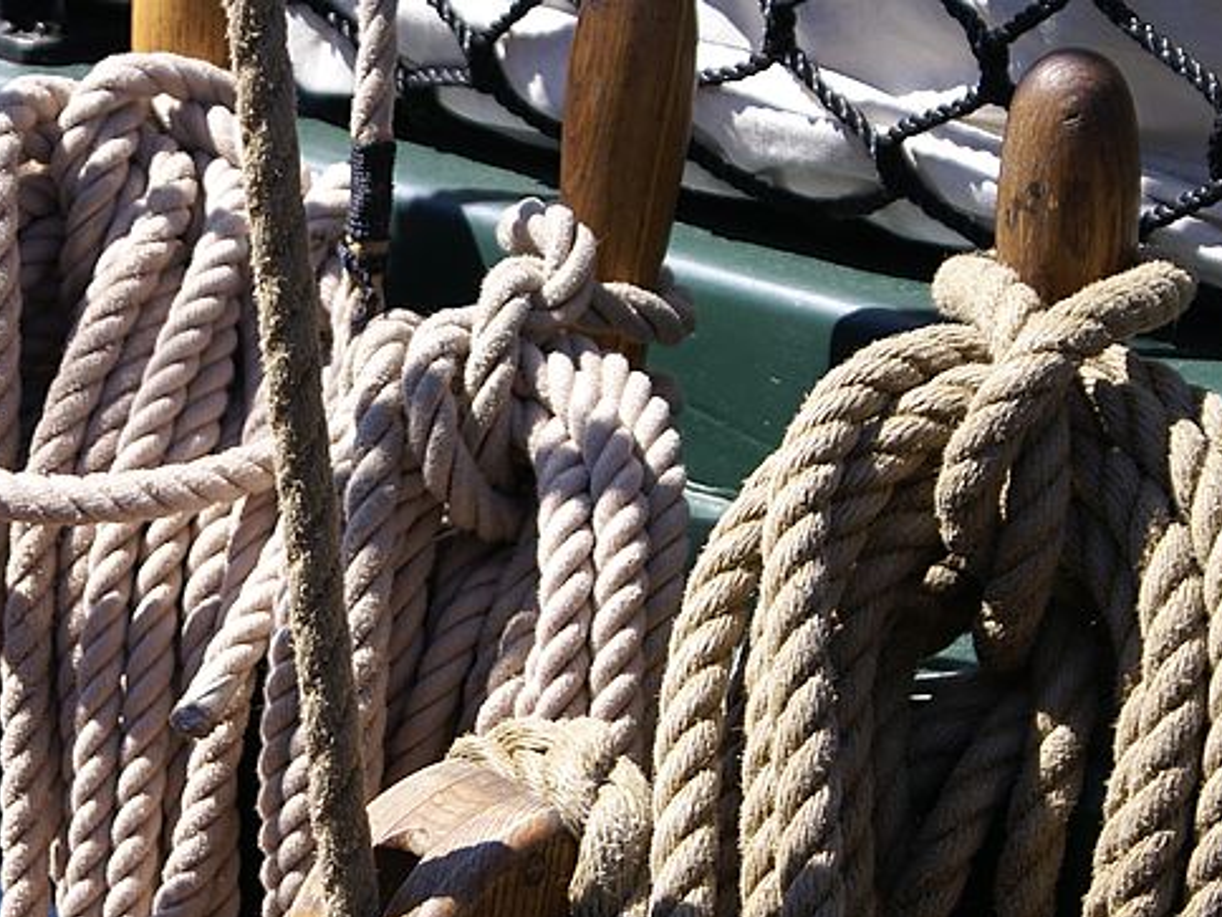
| depth at the rope loop located at (1031,428) | 134 cm |
| the rope loop located at (1031,428) distance from the white rope located at (61,660) | 51 cm |
